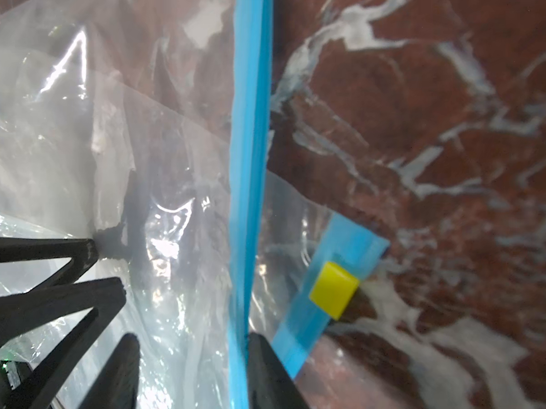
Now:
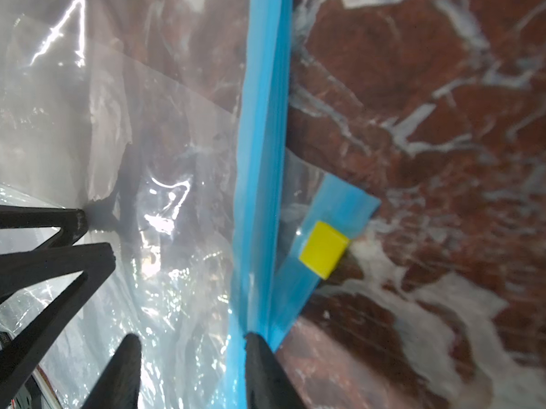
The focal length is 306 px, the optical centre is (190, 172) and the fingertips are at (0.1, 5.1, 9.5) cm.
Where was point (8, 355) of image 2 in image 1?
[21, 395]
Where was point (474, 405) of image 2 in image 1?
out of view
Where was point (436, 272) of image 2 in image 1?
[451, 315]
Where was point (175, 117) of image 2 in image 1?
[179, 148]
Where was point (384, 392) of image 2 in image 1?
out of view
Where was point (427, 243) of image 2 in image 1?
[441, 286]
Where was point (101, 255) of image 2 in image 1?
[111, 290]
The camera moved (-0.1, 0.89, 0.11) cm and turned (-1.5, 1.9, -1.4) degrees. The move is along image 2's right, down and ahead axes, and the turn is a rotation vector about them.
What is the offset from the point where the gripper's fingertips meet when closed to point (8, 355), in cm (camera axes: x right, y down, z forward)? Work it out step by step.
In image 1: (21, 395)
Lens distortion: small, but non-square pixels can throw off triangulation
Estimated depth ≈ 13.2 cm
Right of the camera ≈ -7.8 cm
Down from the camera ≈ 7.4 cm
Offset = (right, down, depth) - fingertips = (-7.8, 7.4, 13.2) - (0.1, 5.1, 9.5) = (-7.9, 2.3, 3.7) cm
Between the fingers? no
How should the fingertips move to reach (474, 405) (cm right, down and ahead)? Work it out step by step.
In image 1: out of view, so can't triangulate
Estimated depth ≈ 7.6 cm
Right of the camera ≈ 7.1 cm
Down from the camera ≈ 5.4 cm
Offset = (right, down, depth) - fingertips = (7.1, 5.4, 7.6) - (0.1, 5.1, 9.5) = (7.0, 0.3, -1.9) cm
Between the fingers? no
